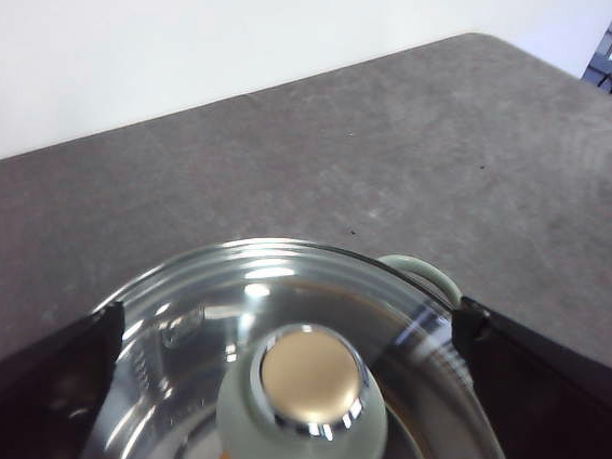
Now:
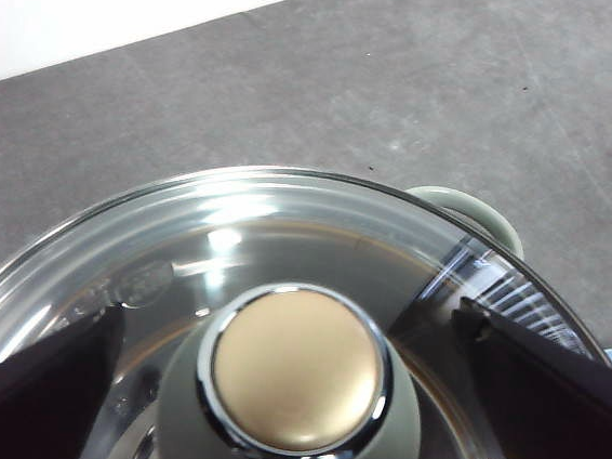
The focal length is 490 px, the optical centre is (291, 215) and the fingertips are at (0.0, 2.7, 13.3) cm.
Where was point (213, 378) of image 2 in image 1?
[261, 382]
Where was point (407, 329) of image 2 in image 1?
[385, 370]
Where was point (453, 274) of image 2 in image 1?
[419, 327]
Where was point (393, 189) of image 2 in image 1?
[369, 259]
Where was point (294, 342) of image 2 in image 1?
[309, 360]
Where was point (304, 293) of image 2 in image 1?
[314, 331]
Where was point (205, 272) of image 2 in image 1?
[231, 317]
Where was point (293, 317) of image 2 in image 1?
[309, 345]
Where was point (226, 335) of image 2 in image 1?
[268, 356]
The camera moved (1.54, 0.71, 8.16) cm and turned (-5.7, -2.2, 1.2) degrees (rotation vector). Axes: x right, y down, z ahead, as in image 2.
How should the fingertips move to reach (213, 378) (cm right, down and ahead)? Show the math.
Same point in image 1: (261, 382)
Lens distortion: small
Corrected for the turn = (261, 382) rotated by (5.7, 2.2, -1.2) degrees = (283, 329)
Disparity in x = 283 − 213 = 70 px
Pixels from centre = 283 − 291 = -8 px
Depth = (focal length × move right − pixels from centre × move ahead) / disparity = (490 × 1.54 − (-8) × 8.16) / 70 = (754.6 − (-65.28)) / 70 = 819.88 / 70 = 11.7 cm
Right of the camera = (x − centre x) × depth / focal length = (213 − 291) × 11.7 / 490 = -1.9 cm
Down from the camera = (y − centre y) × depth / focal length = (378 − 215) × 11.7 / 490 = 3.9 cm
From the fingertips = (right, down, depth) − fingertips = (-1.9, 3.9, 11.7) − (0.0, 2.7, 13.3) = (-1.9, 1.2, -1.6) cm
Between the fingers? yes
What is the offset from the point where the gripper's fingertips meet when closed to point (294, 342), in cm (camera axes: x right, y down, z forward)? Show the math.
Same point in image 1: (309, 360)
Lens distortion: small
Corrected for the turn = (309, 360) rotated by (5.7, 2.2, -1.2) degrees = (330, 308)
Disparity in x = 330 − 294 = 36 px
Pixels from centre = 330 − 291 = 39 px
Depth = (focal length × move right − pixels from centre × move ahead) / disparity = (490 × 1.54 − 39 × 8.16) / 36 = (754.6 − 318.24) / 36 = 436.36 / 36 = 12.1 cm
Right of the camera = (x − centre x) × depth / focal length = (294 − 291) × 12.1 / 490 = 0.1 cm
Down from the camera = (y − centre y) × depth / focal length = (342 − 215) × 12.1 / 490 = 3.1 cm
From the fingertips = (right, down, depth) − fingertips = (0.1, 3.1, 12.1) − (0.0, 2.7, 13.3) = (0.1, 0.4, -1.2) cm
Between the fingers? yes
